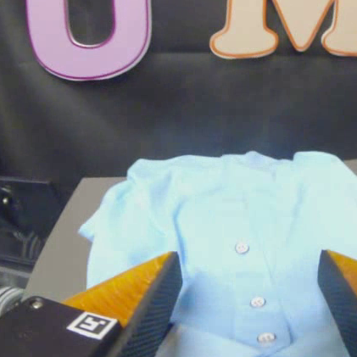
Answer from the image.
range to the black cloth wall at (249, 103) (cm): 47.5
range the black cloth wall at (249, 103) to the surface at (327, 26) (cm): 21.5
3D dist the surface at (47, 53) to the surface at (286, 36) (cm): 45.5
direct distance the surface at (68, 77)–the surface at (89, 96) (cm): 6.2
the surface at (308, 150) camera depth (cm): 52.7
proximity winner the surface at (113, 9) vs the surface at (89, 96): surface at (113, 9)
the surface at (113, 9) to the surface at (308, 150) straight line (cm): 49.5
